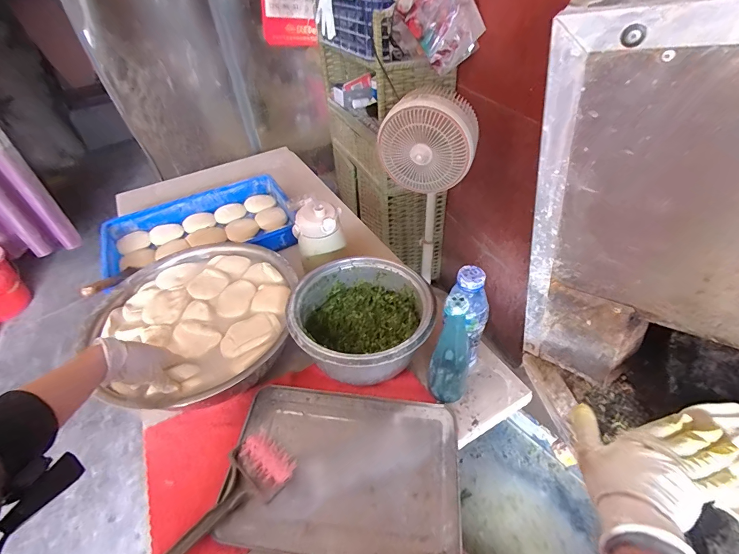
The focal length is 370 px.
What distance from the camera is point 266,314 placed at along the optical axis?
692mm

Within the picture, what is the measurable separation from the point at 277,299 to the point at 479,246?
0.983m

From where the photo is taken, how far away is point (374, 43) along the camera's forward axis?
107.6cm

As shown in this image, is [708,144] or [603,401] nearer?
[708,144]

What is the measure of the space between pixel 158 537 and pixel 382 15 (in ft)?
4.093

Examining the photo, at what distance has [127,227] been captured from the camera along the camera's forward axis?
3.459 feet

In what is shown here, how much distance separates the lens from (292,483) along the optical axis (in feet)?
1.869

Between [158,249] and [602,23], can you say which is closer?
[602,23]

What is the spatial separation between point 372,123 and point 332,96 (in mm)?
327

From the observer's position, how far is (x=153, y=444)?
0.631 meters

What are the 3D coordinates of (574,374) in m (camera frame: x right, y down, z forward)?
(0.306, 0.145, 0.558)

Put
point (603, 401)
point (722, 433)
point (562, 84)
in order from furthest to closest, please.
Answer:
point (603, 401), point (722, 433), point (562, 84)

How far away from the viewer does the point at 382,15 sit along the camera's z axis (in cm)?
103.4

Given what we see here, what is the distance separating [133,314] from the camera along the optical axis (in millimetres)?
719

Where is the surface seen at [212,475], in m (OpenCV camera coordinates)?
(-0.244, 0.308, 0.579)

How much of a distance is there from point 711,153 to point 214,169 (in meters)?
1.389

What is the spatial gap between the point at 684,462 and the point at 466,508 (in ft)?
1.675

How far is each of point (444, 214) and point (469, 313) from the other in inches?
42.72

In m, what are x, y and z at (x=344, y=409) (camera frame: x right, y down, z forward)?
(-0.042, 0.229, 0.643)

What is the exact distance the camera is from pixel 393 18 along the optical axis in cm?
103.4

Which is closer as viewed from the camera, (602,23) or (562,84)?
(602,23)

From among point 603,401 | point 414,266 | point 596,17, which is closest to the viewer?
point 596,17

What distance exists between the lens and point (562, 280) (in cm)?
44.9
